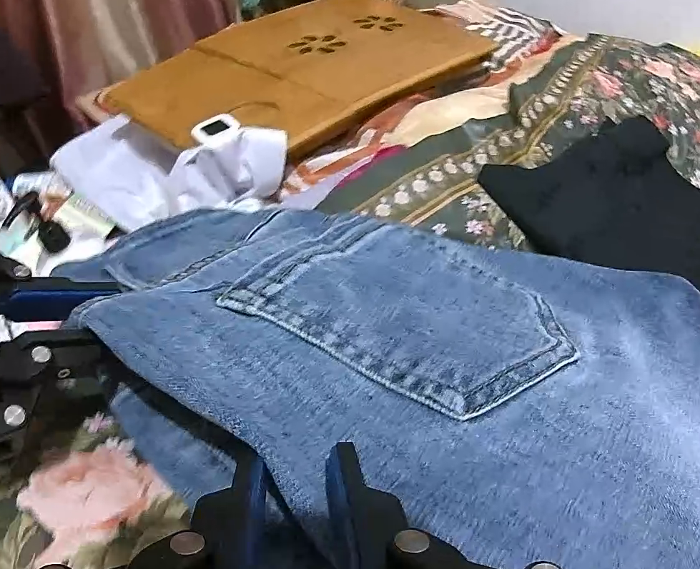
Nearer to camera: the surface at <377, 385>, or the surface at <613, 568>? the surface at <613, 568>
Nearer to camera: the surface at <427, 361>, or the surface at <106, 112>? the surface at <427, 361>
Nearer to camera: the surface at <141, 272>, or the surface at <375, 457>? the surface at <375, 457>
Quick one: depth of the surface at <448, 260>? ~0.218 m
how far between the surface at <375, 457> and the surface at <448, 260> ~0.122 m
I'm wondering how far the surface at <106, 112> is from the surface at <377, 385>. ~0.933 m
